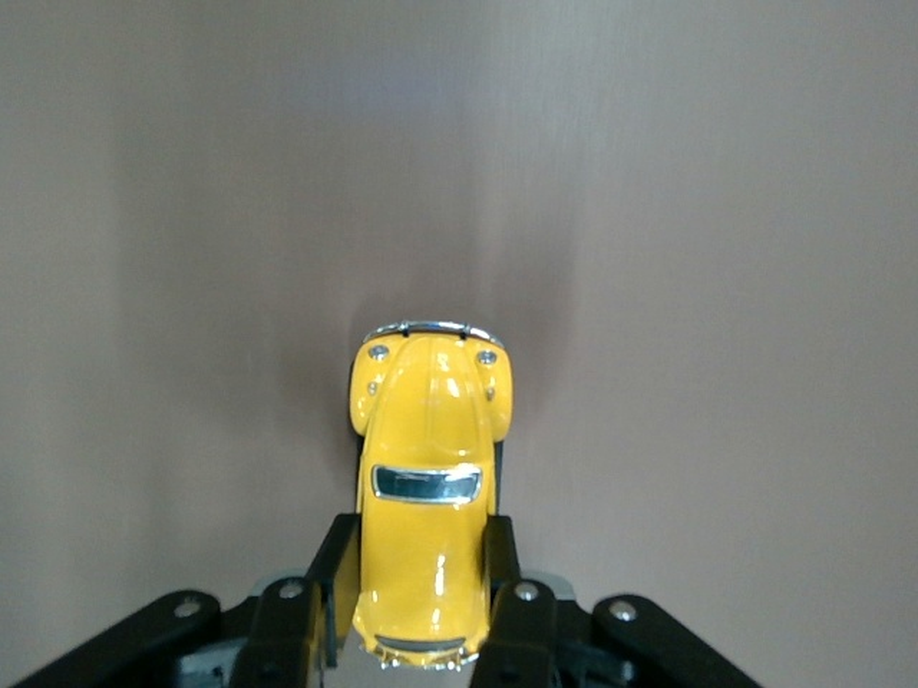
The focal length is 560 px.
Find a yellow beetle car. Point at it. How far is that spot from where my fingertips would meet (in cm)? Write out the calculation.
Where the fingertips would meet: pixel (426, 548), depth ≈ 16.4 cm
Yellow beetle car: pixel (432, 383), depth ≈ 15.0 cm
Forward = object depth - fingertip depth = 15.0 - 16.4 = -1.4 cm
Right of the fingertips ≈ 0.3 cm
Down from the fingertips ≈ -5.0 cm
Distance = √(forward² + right² + down²) = √((-1.4)² + 0.3² + (-5.0)²) = 5.2 cm
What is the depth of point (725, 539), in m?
0.186
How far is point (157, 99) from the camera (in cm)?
15.7
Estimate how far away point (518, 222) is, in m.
0.167
